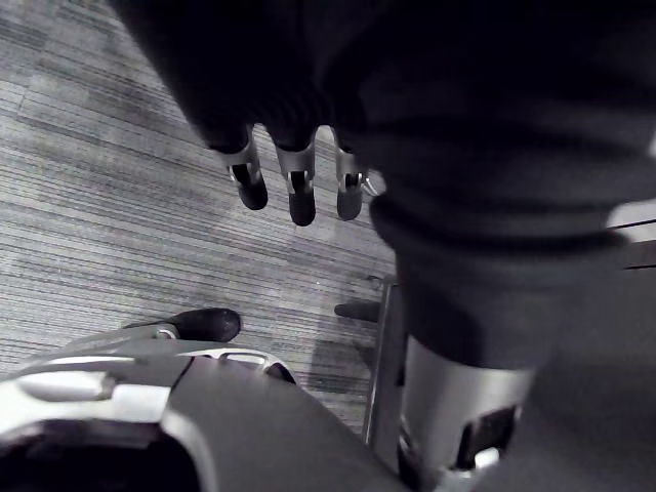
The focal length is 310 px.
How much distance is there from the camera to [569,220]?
0.053 metres

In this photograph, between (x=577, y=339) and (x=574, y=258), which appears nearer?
(x=574, y=258)

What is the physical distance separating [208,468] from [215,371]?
57mm

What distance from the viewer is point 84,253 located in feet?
1.524

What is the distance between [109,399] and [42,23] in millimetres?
641

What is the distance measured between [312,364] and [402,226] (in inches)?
23.10

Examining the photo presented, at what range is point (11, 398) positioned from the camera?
0.092 meters

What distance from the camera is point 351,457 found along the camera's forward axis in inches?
3.47

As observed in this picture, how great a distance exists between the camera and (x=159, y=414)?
0.099 meters

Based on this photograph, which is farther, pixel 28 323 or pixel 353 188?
pixel 28 323

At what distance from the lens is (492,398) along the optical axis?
0.240ft

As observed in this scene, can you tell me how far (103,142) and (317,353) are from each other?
50.5 cm

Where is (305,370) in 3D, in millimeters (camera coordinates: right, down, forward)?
(-59, 222, 601)

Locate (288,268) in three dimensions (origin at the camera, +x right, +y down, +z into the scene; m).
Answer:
(-0.092, 0.023, 0.599)

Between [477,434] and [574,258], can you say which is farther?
[477,434]

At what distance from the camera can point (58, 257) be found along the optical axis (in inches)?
17.79

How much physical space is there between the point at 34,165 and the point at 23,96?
0.099 metres

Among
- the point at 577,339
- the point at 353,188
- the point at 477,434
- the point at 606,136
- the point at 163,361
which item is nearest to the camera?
the point at 606,136

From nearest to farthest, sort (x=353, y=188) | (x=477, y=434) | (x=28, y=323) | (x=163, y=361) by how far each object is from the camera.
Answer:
1. (x=477, y=434)
2. (x=163, y=361)
3. (x=353, y=188)
4. (x=28, y=323)

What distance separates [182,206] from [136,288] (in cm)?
14.9

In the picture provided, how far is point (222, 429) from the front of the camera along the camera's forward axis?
0.090 m

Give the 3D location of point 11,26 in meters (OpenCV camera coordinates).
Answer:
(-0.472, -0.335, 0.433)

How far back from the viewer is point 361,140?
6.6 cm
